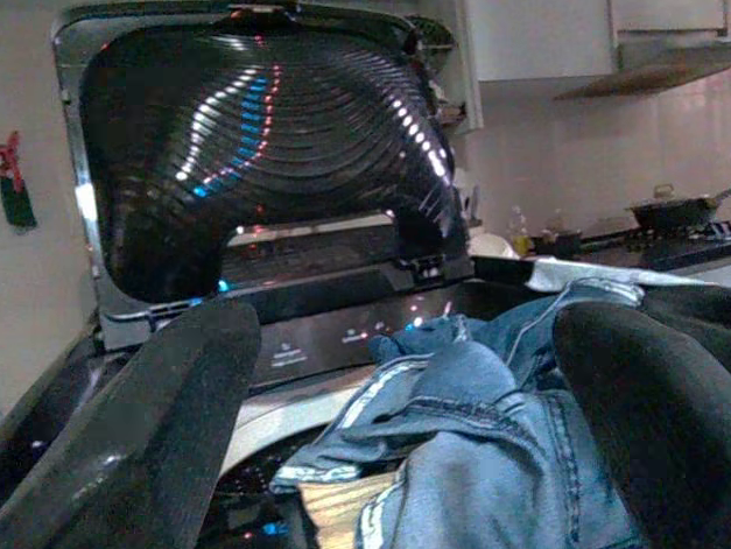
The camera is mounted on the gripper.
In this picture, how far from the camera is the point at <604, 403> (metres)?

It's 0.086 m away.

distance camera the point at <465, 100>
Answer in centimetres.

Depth: 125.8 cm.

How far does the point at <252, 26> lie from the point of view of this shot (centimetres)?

Approximately 55.5 cm.

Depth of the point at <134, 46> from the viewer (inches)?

The camera is 20.3 in from the point at <134, 46>.

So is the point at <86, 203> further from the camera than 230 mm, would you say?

yes

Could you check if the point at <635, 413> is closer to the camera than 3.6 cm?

no

